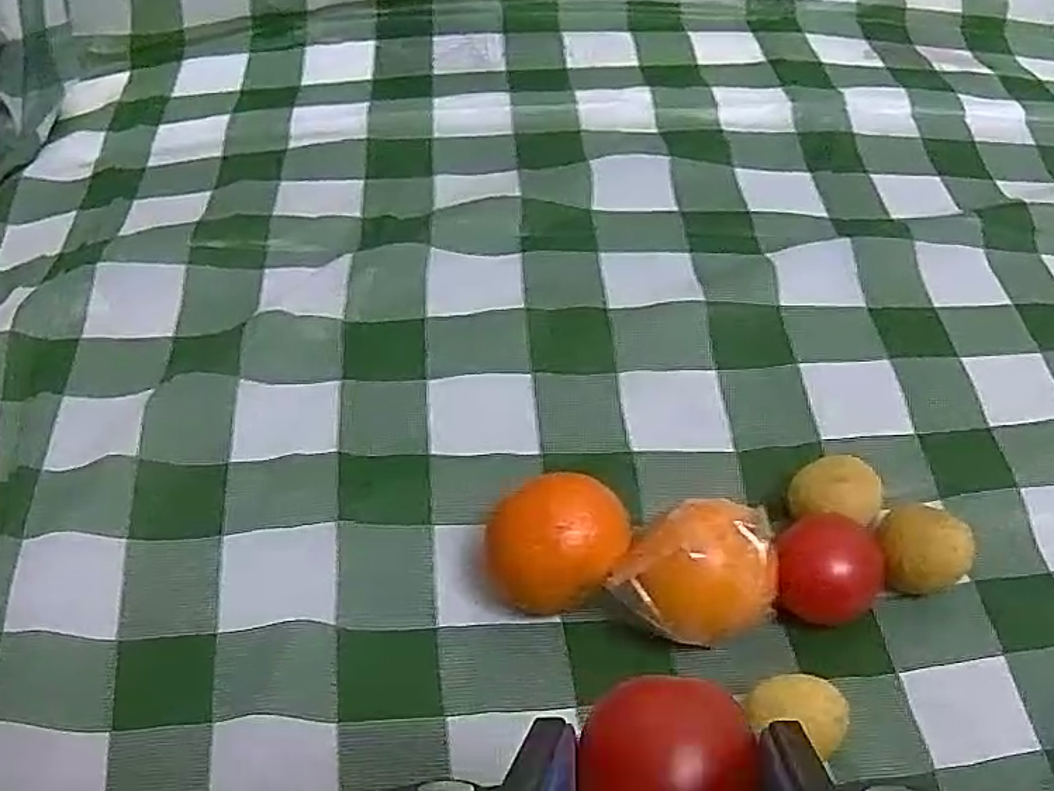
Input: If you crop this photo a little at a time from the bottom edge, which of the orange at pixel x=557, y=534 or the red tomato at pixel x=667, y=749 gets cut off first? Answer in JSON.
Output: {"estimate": "the red tomato"}
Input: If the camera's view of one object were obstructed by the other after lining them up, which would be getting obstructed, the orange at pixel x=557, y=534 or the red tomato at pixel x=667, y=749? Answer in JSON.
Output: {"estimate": "the orange"}
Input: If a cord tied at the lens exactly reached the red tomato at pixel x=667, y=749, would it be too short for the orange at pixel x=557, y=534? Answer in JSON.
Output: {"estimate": "yes"}
